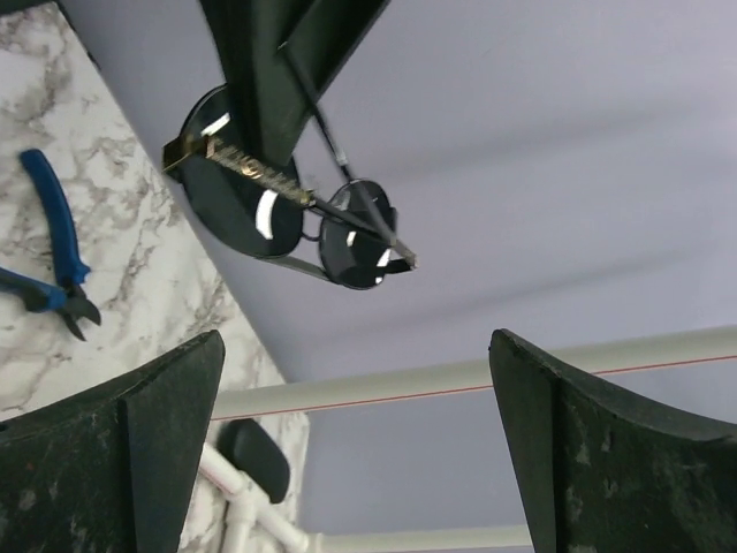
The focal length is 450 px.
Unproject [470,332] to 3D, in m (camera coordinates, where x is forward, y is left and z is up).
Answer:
(0.762, -0.166, -0.088)

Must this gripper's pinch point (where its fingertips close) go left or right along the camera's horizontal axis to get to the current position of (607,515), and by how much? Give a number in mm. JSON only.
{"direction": "right", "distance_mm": 44}

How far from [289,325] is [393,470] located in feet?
0.975

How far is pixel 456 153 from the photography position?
1.822 ft

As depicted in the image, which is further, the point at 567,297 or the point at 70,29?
the point at 567,297

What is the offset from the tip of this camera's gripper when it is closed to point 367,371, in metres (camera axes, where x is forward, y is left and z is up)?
(0.685, 0.002, -0.150)

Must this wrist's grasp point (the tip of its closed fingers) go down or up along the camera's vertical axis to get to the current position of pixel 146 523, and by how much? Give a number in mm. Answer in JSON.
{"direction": "down", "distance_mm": 34}

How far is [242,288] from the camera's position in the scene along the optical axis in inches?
27.68

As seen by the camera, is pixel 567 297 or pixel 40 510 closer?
pixel 40 510

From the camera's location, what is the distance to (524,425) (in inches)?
4.46

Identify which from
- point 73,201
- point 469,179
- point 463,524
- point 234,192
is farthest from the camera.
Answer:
point 463,524

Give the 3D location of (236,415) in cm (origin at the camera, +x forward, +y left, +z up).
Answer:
(39.4, 11.9, -11.9)

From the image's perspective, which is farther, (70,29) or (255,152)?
(70,29)

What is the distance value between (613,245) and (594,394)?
63.7 centimetres

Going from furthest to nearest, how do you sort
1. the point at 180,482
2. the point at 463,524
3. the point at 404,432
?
the point at 404,432
the point at 463,524
the point at 180,482

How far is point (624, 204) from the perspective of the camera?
0.599 m

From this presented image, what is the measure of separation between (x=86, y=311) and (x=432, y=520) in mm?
557

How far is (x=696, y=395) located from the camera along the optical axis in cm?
68.3

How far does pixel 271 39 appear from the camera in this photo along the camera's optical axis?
0.143 meters

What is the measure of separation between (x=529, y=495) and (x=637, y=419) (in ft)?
0.168

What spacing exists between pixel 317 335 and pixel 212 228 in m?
0.643

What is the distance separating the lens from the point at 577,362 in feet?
1.111

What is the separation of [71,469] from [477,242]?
1.990 feet

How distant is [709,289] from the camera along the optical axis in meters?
0.693

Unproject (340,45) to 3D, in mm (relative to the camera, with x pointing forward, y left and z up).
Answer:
(164, 12, 86)

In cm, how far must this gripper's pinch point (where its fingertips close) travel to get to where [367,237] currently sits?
6.2

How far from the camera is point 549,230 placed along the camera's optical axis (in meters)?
0.627
